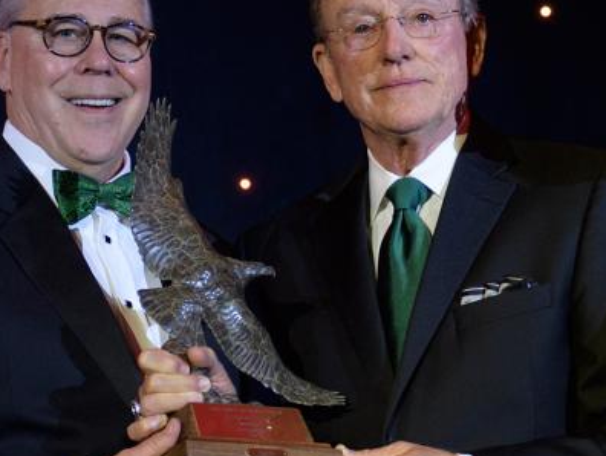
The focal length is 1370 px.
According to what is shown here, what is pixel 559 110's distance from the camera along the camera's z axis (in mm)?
4325

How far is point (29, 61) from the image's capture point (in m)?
2.52

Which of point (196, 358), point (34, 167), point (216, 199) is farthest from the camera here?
point (216, 199)

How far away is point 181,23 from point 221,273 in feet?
7.20

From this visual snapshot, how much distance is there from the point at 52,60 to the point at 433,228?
737 millimetres

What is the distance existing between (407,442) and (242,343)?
0.31 m

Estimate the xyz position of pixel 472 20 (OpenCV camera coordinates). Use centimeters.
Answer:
(32, -39, 259)

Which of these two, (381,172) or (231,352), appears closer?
(231,352)

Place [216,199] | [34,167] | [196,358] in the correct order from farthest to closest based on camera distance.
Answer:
[216,199] > [34,167] > [196,358]

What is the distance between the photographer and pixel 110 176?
2.58m

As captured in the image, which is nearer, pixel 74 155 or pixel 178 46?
pixel 74 155

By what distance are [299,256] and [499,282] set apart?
447 millimetres

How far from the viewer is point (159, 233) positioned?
216 cm

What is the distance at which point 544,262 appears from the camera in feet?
7.35

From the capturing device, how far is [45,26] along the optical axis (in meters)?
2.52

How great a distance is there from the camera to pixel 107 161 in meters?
2.53

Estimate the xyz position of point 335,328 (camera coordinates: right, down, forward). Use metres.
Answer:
(0.06, 0.17, 2.36)

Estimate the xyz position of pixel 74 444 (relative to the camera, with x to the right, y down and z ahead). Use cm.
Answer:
(-36, 34, 220)

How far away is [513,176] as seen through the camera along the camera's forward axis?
93.3 inches

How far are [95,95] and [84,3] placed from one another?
0.17 meters

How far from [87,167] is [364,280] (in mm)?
547

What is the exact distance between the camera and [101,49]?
2.52 meters

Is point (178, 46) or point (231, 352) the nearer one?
point (231, 352)
